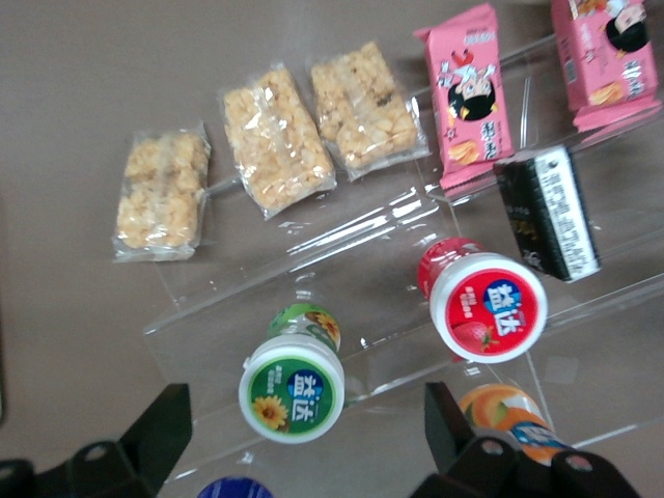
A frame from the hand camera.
> To crop this photo so the red gum at (479, 301) is cut out but the green gum at (293, 379) stays in, which side should be trimmed: left or right?
a) right b) left
a)
> From the point of view of a person staring straight into this camera, is the red gum at (479, 301) toward their right or left?
a) right b) left
b)
